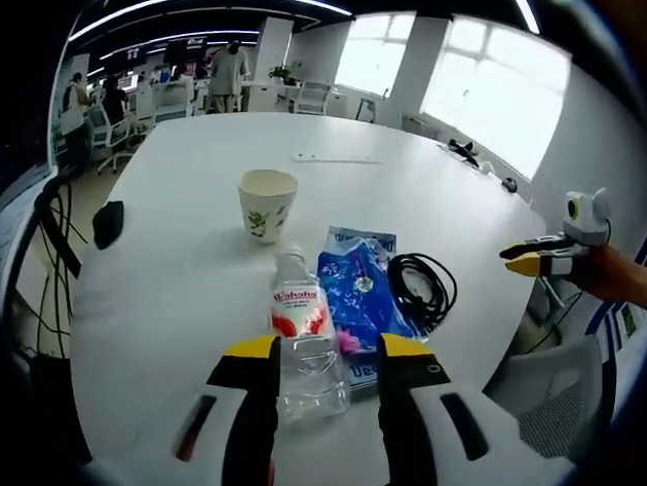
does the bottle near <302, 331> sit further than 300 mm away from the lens no
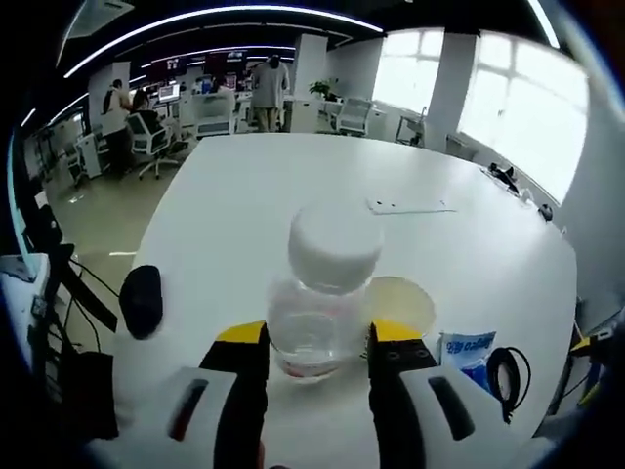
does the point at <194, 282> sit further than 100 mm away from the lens yes
